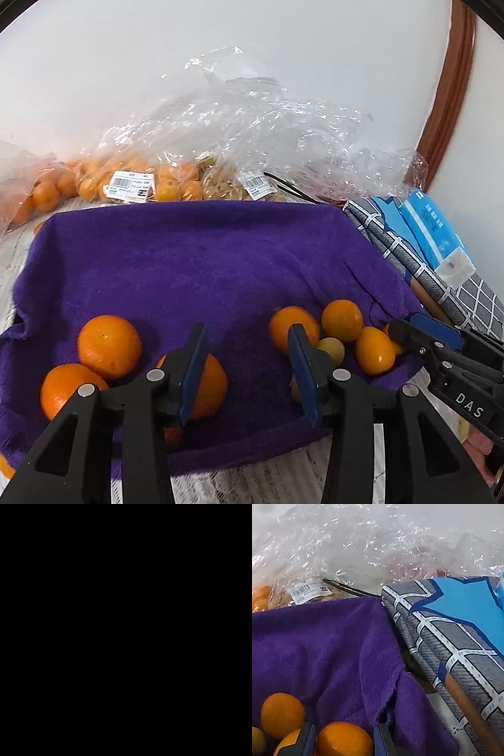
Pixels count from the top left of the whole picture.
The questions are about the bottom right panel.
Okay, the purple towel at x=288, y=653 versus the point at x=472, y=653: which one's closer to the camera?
The point at x=472, y=653 is the nearer one.
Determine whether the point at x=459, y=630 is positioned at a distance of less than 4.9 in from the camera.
no
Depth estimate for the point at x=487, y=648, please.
Close to 171 mm.
